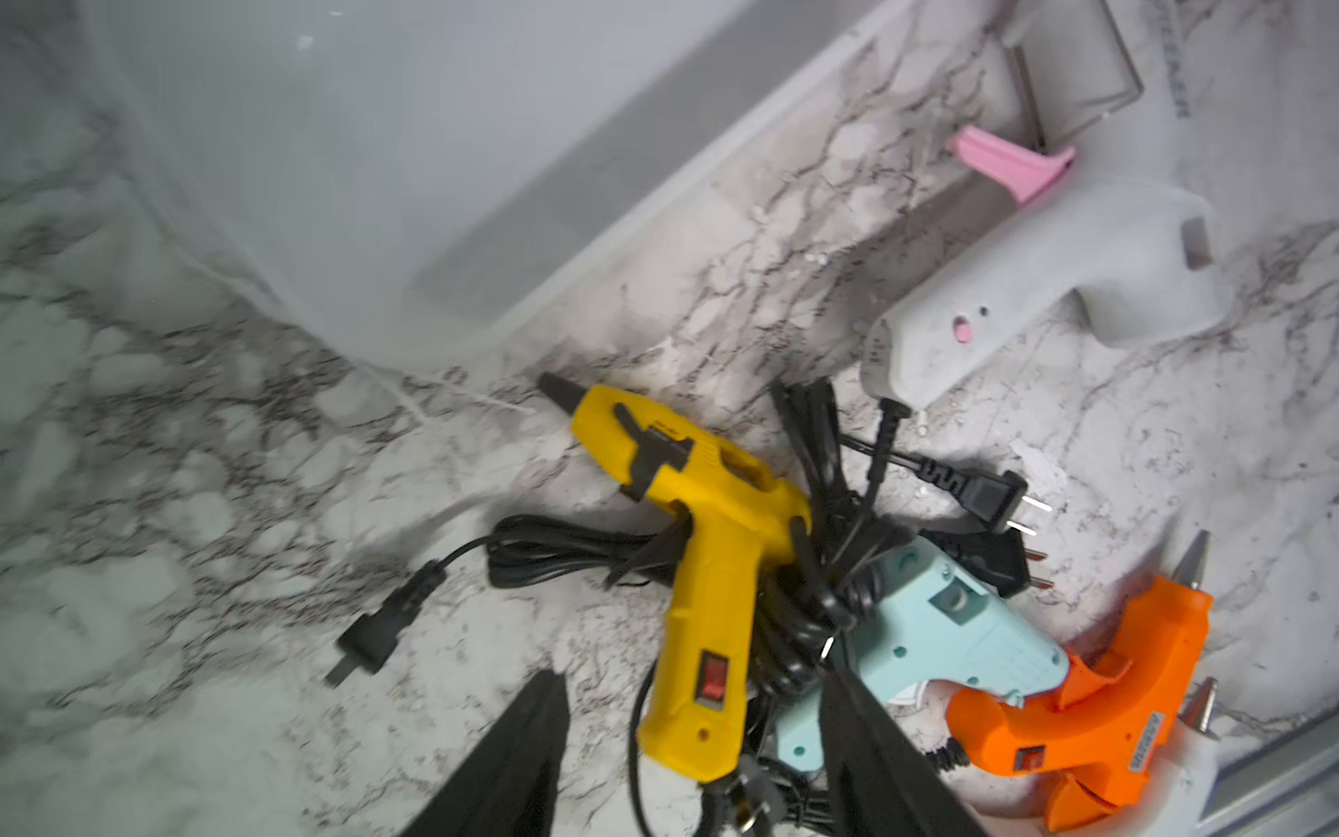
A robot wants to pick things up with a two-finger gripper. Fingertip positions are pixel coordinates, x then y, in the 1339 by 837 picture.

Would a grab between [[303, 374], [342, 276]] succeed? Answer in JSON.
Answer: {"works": true}

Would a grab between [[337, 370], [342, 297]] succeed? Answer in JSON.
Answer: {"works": true}

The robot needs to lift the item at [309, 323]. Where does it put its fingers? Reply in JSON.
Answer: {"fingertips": [[315, 359], [343, 299]]}

